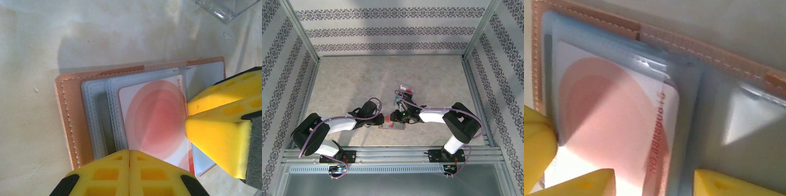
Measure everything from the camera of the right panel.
Determine how far the end effector tips are from the pink-circled credit card @ (x=610, y=121). Answer: 2.7 centimeters
